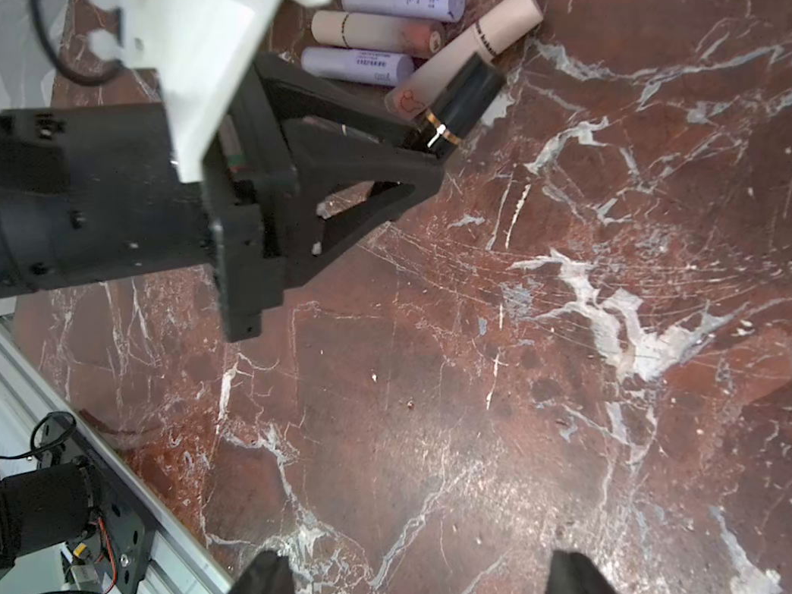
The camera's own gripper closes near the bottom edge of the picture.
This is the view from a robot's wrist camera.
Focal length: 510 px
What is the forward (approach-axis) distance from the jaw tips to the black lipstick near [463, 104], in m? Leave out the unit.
0.177

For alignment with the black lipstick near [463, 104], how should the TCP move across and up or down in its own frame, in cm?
right by 1.9, up by 5.1

